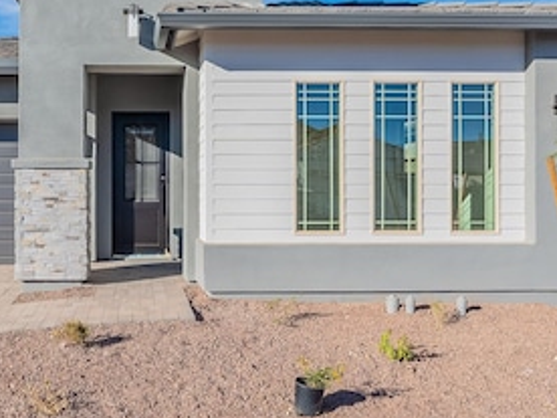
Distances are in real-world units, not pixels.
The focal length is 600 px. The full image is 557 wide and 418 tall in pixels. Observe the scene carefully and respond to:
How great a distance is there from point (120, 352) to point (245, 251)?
2.30 meters

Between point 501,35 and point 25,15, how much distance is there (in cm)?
618

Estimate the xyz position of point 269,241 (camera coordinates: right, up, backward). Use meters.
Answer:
(-0.15, -0.38, -7.35)

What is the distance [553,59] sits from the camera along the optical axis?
7.90 m

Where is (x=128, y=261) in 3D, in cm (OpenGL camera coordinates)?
(-253, -88, -975)

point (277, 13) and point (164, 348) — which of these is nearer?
point (164, 348)

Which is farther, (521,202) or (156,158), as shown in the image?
(156,158)

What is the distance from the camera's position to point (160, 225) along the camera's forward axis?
10245mm

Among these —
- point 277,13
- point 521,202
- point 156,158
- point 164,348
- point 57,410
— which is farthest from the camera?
point 156,158

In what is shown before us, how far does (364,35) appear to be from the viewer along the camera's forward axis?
753 centimetres

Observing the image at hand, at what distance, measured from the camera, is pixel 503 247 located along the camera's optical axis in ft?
25.9

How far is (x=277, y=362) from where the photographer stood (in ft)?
17.8

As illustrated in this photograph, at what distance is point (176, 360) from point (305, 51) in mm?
4073

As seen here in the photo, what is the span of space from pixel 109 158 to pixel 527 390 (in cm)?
700

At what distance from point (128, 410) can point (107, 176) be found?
6234 mm

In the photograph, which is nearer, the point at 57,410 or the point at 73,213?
the point at 57,410

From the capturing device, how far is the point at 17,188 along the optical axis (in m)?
7.62

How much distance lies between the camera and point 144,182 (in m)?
10.1

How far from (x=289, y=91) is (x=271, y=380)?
368 centimetres

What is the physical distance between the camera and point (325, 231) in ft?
24.8

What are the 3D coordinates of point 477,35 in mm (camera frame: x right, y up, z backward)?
(2294, 2105, -7818)

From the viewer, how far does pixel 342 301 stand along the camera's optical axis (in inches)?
296

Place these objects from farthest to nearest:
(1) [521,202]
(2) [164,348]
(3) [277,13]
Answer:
(1) [521,202] > (3) [277,13] > (2) [164,348]
